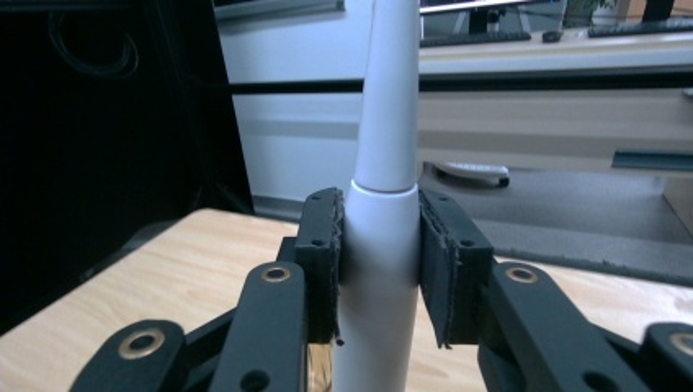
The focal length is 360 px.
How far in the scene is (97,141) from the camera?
1.10 meters

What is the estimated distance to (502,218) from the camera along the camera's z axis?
1.49 meters

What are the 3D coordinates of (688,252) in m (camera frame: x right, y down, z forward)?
(1.163, 0.192, 1.198)

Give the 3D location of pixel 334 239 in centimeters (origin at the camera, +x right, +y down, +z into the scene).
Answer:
(-0.3, 1.0, 8.1)

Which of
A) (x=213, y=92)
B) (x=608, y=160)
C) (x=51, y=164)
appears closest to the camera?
(x=51, y=164)

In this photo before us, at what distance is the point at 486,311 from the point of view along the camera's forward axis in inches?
2.87

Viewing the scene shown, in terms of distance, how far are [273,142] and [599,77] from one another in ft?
3.96

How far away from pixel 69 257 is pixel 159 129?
0.52m

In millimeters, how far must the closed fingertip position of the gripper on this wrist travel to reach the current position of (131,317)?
431

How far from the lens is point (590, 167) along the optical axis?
1.16 metres

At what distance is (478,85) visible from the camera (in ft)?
3.05

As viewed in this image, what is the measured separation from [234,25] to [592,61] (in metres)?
1.22

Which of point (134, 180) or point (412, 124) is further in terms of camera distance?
point (134, 180)

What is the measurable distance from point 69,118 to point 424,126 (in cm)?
113.8

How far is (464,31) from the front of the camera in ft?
5.25

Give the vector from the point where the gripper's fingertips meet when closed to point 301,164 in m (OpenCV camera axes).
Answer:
(-0.208, -0.149, 1.491)

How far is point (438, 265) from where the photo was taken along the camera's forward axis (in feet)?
0.27

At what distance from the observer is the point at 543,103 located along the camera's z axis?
1.12 m

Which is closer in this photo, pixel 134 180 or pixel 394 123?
pixel 394 123

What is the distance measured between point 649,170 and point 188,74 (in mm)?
1583

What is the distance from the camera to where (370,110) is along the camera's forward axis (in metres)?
0.08

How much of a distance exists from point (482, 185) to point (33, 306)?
177.1 cm

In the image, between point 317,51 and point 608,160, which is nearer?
point 608,160

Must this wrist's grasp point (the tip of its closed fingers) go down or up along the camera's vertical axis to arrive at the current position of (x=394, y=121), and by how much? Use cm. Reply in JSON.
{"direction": "up", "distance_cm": 2.4}

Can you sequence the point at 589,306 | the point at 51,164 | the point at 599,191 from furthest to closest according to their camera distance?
1. the point at 599,191
2. the point at 51,164
3. the point at 589,306

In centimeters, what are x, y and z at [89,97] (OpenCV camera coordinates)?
(-77.6, -29.8, 106.4)

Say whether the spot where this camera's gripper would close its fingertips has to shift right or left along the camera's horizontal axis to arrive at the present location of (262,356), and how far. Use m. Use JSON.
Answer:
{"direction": "left", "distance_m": 0.021}
